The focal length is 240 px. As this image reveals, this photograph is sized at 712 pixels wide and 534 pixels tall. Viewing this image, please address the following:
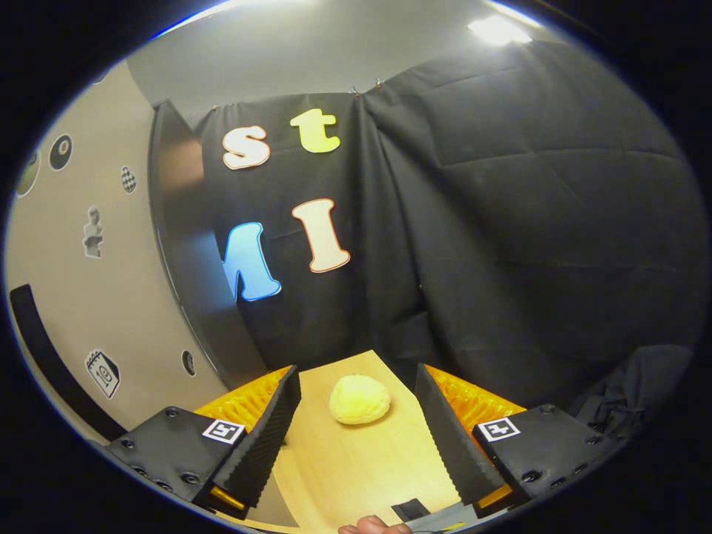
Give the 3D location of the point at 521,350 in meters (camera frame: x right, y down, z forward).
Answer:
(0.521, 0.293, 0.570)

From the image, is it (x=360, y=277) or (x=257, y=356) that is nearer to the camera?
(x=257, y=356)

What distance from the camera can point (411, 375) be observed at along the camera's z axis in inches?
37.58

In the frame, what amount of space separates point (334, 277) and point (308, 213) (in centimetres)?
29.7

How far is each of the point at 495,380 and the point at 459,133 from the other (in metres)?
0.965

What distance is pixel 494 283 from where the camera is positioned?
2.104ft

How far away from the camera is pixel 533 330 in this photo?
543 mm

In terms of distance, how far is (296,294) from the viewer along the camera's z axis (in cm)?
85.7

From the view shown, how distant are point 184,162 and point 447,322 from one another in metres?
0.952

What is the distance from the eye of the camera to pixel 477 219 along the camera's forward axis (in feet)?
2.155

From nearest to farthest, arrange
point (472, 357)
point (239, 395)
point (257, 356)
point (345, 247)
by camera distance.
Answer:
1. point (239, 395)
2. point (257, 356)
3. point (472, 357)
4. point (345, 247)

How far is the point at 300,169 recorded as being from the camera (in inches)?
34.16

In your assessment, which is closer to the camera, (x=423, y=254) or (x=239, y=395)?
(x=239, y=395)

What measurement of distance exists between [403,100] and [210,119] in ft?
2.702

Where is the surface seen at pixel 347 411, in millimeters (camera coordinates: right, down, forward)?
(-21, 395, 477)

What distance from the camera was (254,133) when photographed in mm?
782

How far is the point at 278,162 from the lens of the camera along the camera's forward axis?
2.729ft
